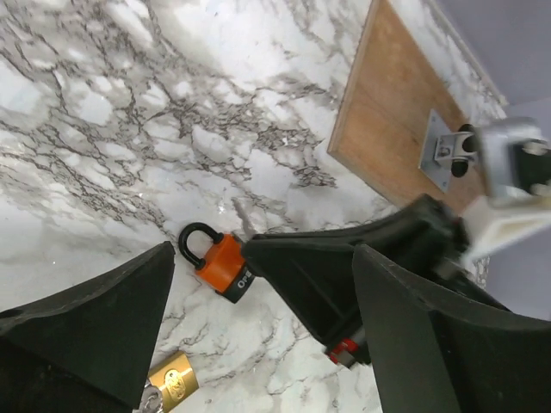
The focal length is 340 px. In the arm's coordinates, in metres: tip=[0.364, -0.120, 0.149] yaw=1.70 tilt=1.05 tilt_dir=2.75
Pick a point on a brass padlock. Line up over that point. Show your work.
Brass padlock: at (173, 376)
Going straight down, the gripper lands at: (148, 232)
Error right in the picture ≈ 0.014 m
Error up in the picture ≈ -0.112 m
Picture right, in the arm's axes = (cos(yaw), sin(yaw)) = (cos(1.70), sin(1.70)) = (-0.129, 0.992)
Picture up, in the arm's axes = (-sin(yaw), cos(yaw)) = (-0.992, -0.129)
Move = error right × picture right + error up × picture up = 0.014 × (-0.129, 0.992) + (-0.112) × (-0.992, -0.129) = (0.109, 0.028) m
Goal = tip + move = (0.364, -0.120) + (0.109, 0.028) = (0.473, -0.092) m
Length of the move = √(0.109² + 0.028²) = 0.113 m
Lined up before moving (within 0.02 m)? 0.113 ≥ 0.02, so no
